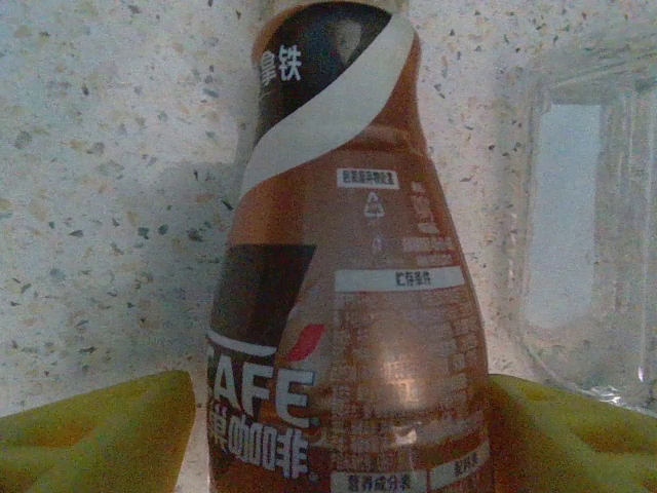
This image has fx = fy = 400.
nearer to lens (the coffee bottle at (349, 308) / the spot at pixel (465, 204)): coffee bottle at (349, 308)
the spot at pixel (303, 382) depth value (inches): 2.5
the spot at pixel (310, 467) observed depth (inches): 2.4
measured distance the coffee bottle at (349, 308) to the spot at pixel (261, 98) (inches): 1.9
